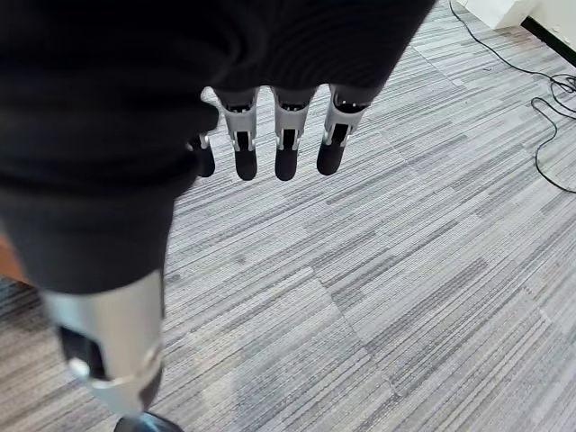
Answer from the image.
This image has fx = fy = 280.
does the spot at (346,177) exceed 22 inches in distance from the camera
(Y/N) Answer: Y
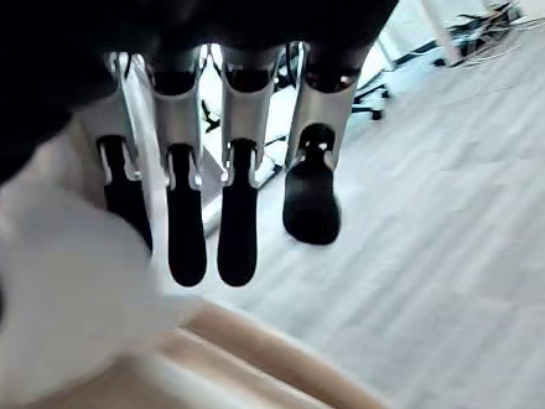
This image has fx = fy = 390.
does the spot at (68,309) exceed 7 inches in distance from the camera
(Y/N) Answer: N
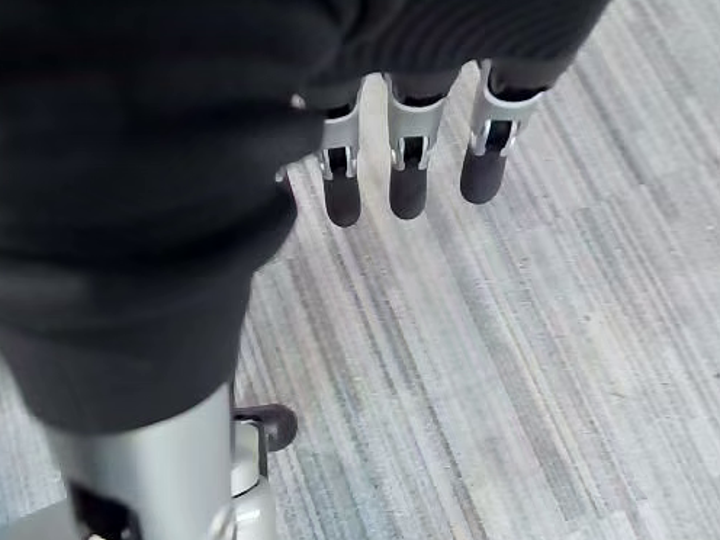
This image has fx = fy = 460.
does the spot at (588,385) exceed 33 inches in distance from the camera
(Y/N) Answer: N
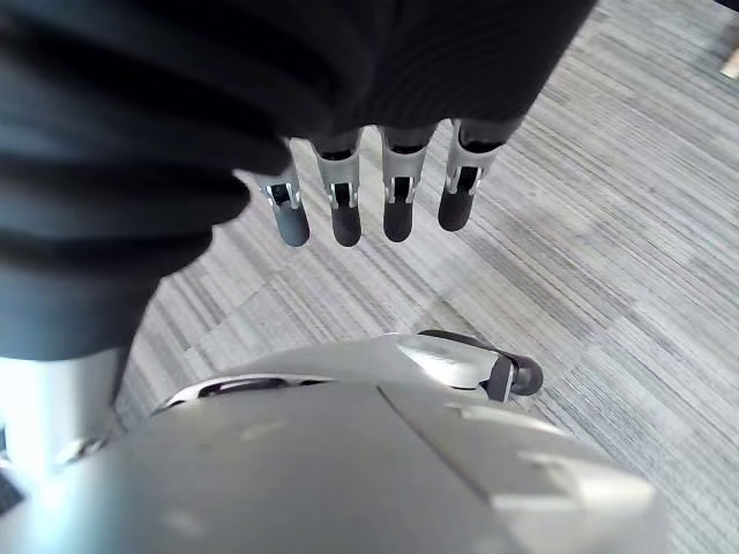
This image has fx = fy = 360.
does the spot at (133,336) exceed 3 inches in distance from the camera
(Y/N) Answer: Y
